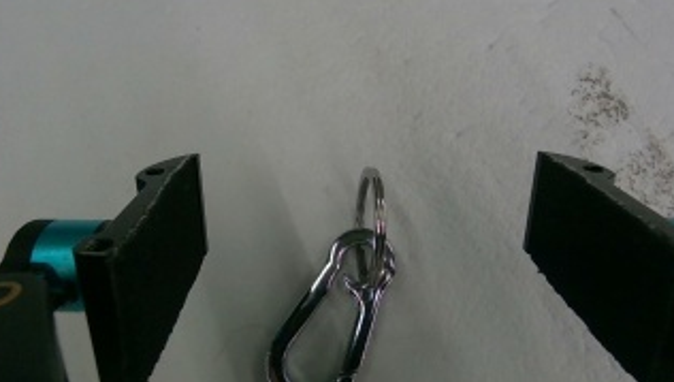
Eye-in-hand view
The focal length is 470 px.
> distance camera pixel 333,291
[m] Digits only.
0.128
> distance camera pixel 133,299
[m] Digits only.
0.068
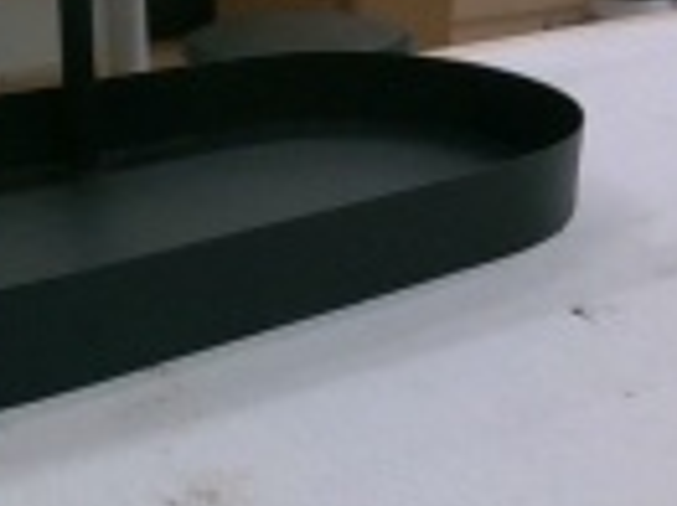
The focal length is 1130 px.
> distance camera pixel 467,456
[m] Digits only.
0.247
> distance camera pixel 286,260
[m] Digits only.
0.295
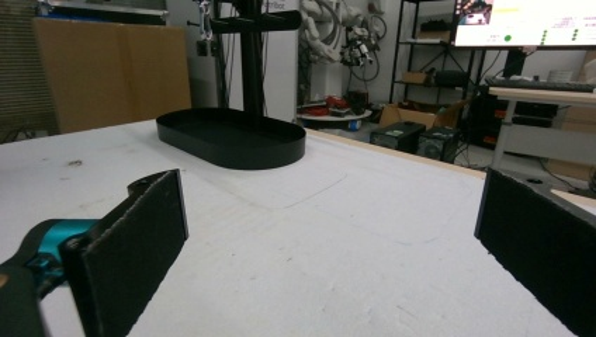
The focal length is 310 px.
> distance camera pixel 224,142
[m] Digits only.
0.498
> distance camera pixel 283,323
[m] Digits only.
0.181
